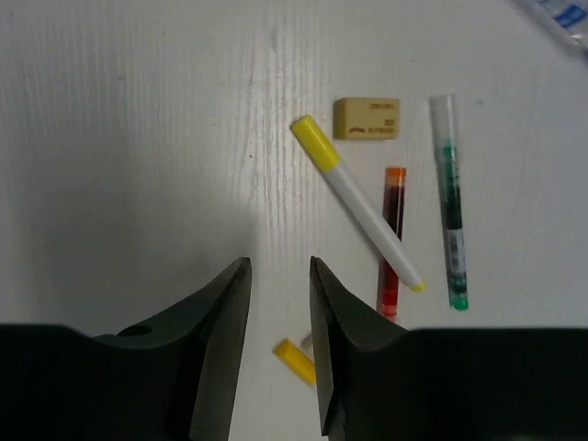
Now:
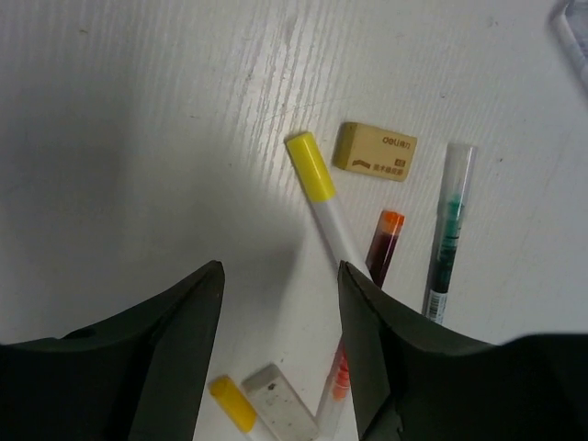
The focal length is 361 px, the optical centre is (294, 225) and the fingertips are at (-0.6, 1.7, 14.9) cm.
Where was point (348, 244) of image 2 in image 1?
[364, 202]
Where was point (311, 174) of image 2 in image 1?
[318, 148]
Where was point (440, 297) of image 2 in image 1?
[457, 233]
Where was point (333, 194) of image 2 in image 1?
[340, 161]
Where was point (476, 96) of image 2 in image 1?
[441, 54]
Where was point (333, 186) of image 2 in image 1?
[339, 155]
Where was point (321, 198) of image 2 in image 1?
[330, 167]
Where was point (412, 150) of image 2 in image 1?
[398, 109]
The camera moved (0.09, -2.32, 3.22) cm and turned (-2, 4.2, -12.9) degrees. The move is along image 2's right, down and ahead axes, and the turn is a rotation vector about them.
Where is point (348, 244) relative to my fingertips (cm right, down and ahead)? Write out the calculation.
Match in image 1: (364, 202)
Lens distortion: small
Corrected for the turn = (364, 202) rotated by (2, -4.2, 12.9) degrees = (342, 203)
Parallax in y = 203 - 244 = -41 px
Pixels from centre = 203 - 225 = -22 px
Depth = (focal length * move down - pixels from centre * move ahead) / parallax = (361 * (-2.32) - (-22) * 3.22) / (-41) = (-837.52 - (-70.84)) / (-41) = -766.68 / (-41) = 18.7 cm
Right of the camera = (x - centre x) * depth / focal length = (348 - 294) * 18.7 / 361 = 2.8 cm
Down from the camera = (y - centre y) * depth / focal length = (244 - 225) * 18.7 / 361 = 1.0 cm
From the fingertips = (right, down, depth) - fingertips = (2.8, 1.0, 18.7) - (-0.6, 1.7, 14.9) = (3.4, -0.7, 3.8) cm
Is that point where the fingertips would close? no
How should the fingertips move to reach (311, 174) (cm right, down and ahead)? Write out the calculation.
Match in image 1: (318, 148)
Lens distortion: small
Corrected for the turn = (318, 148) rotated by (2, -4.2, 12.9) degrees = (310, 140)
Parallax in y = 140 - 174 = -34 px
Pixels from centre = 140 - 225 = -85 px
Depth = (focal length * move down - pixels from centre * move ahead) / parallax = (361 * (-2.32) - (-85) * 3.22) / (-34) = (-837.52 - (-273.7)) / (-34) = -563.82 / (-34) = 16.6 cm
Right of the camera = (x - centre x) * depth / focal length = (311 - 294) * 16.6 / 361 = 0.8 cm
Down from the camera = (y - centre y) * depth / focal length = (174 - 225) * 16.6 / 361 = -2.3 cm
From the fingertips = (right, down, depth) - fingertips = (0.8, -2.3, 16.6) - (-0.6, 1.7, 14.9) = (1.4, -4.0, 1.7) cm
Is that point where the fingertips would close? no
